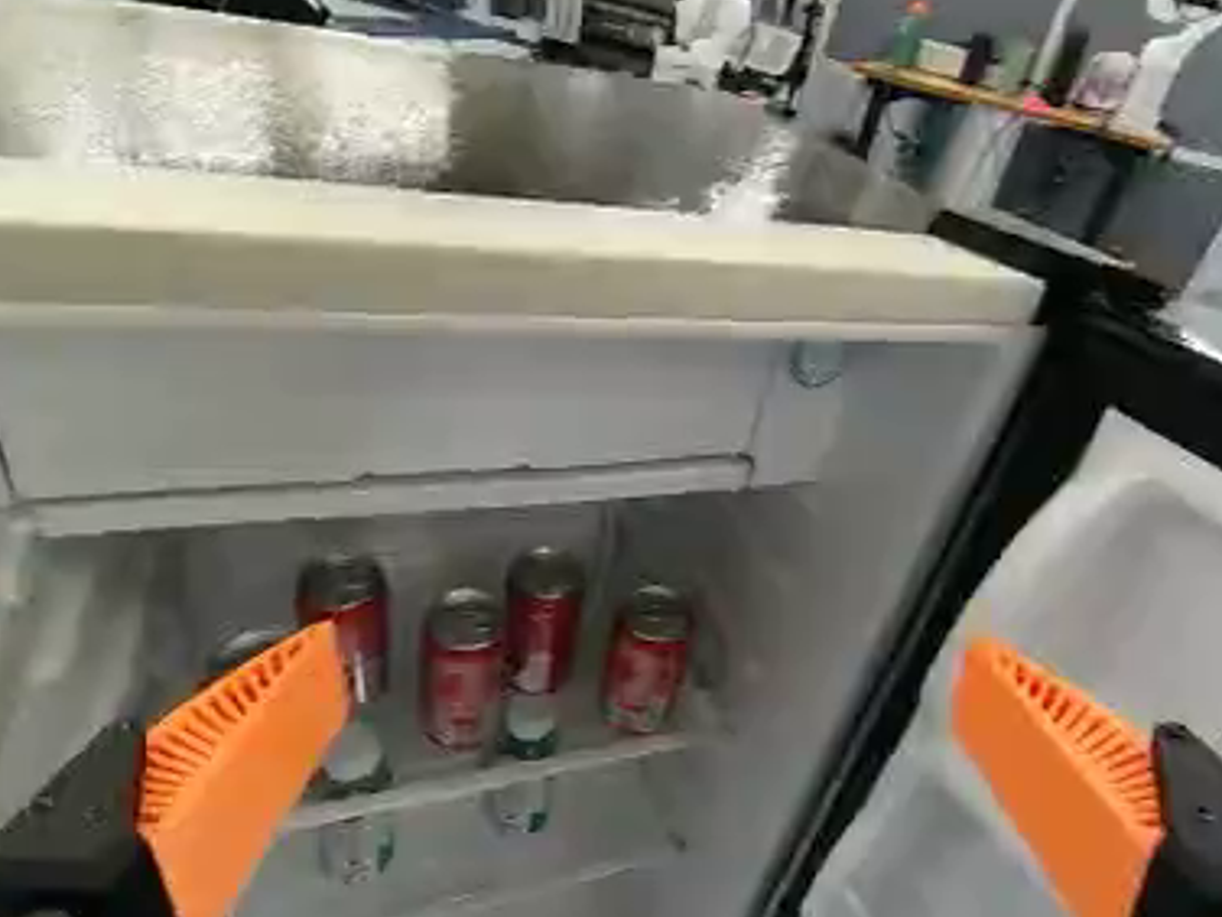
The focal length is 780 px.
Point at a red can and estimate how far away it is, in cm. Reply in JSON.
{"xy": [459, 671], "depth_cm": 49.3}
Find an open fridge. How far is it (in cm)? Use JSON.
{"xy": [372, 385], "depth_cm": 32.6}
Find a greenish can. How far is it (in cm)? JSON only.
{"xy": [359, 853], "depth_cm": 60.4}
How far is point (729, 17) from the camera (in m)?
2.510
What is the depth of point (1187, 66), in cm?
276.5
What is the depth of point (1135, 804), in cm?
12.4
